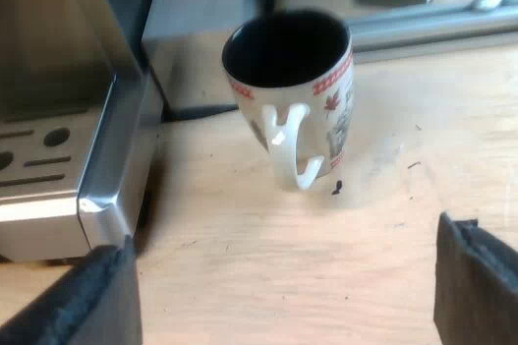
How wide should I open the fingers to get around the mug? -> About 7.5 cm
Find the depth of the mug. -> About 35.4 cm
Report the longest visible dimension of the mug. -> About 11.8 cm
